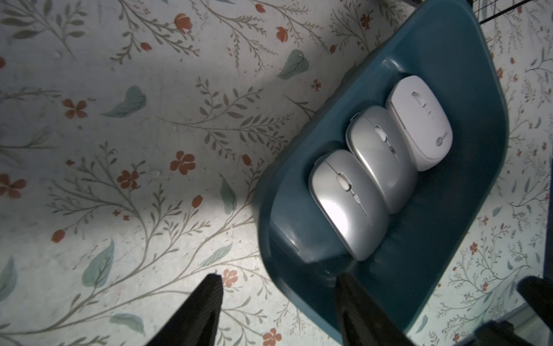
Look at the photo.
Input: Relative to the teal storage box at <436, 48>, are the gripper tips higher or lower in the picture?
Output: Lower
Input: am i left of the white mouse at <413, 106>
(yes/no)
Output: Yes
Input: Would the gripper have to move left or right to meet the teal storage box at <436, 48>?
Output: right
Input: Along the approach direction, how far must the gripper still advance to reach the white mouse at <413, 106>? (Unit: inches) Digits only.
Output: 5
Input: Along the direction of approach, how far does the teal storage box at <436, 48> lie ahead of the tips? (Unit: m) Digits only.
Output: 0.15
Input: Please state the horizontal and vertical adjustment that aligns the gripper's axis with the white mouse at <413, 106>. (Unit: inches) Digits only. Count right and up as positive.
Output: (5, 2)
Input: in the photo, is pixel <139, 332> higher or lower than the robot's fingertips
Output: Lower
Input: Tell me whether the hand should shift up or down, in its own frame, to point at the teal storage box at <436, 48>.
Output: up
